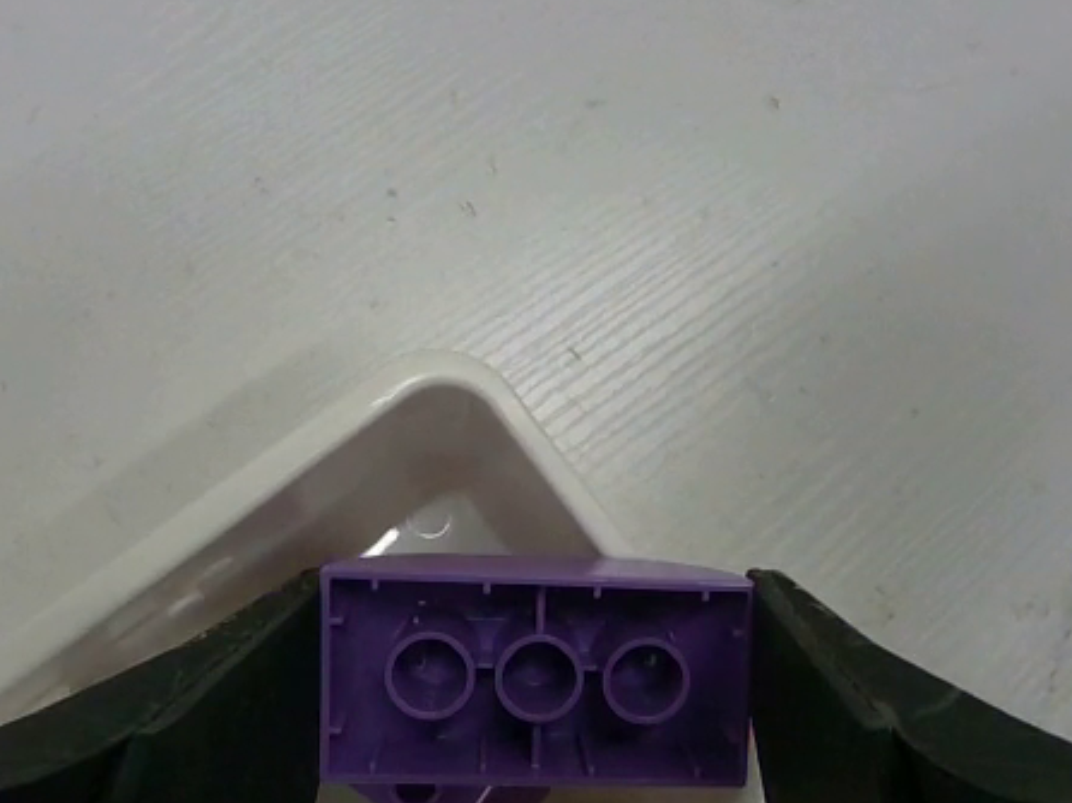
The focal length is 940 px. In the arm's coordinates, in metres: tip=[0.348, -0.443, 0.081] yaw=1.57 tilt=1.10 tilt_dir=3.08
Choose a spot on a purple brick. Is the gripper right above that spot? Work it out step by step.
Purple brick: at (474, 669)
Where the gripper would land: (557, 591)
Offset right in the image ≈ -0.013 m
Offset up in the image ≈ -0.012 m
Image right, in the arm's axes = (cos(yaw), sin(yaw)) = (cos(1.57), sin(1.57)) = (0.001, 1.000)
Image up, in the arm's axes = (-sin(yaw), cos(yaw)) = (-1.000, 0.001)
Move = offset right × image right + offset up × image up = -0.013 × (0.001, 1.000) + (-0.012) × (-1.000, 0.001) = (0.012, -0.013) m
New position = tip + move = (0.348, -0.443) + (0.012, -0.013) = (0.360, -0.456) m
Length of the move = √(0.012² + (-0.013)²) = 0.018 m
Lined up (within 0.02 m)? 0.018 < 0.02, so yes
